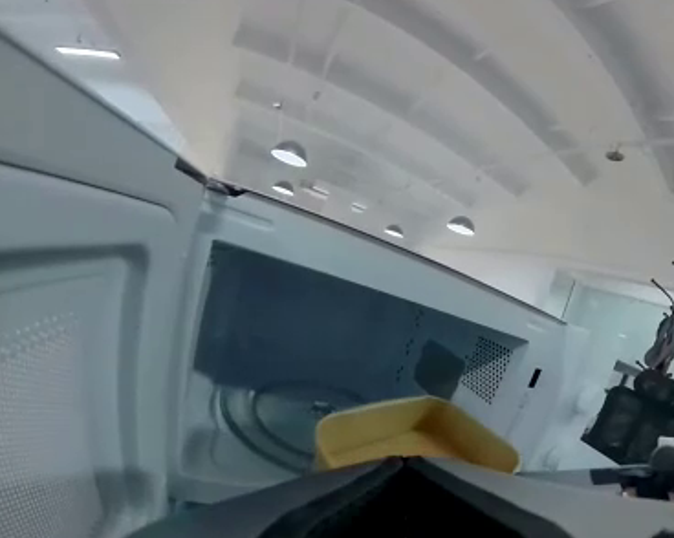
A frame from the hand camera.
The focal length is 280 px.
What's the camera depth reading for the surface at 477,491? Use m. Leave out the unit.
0.057
Is the surface at 264,441 farther from the camera than the surface at 259,86?
No.
Please estimate how far the surface at 411,266 lies from the surface at 425,408. Use m. Leave out the unit.
0.146
Find the depth of the surface at 306,359. Use m. Leave out the unit.
0.448
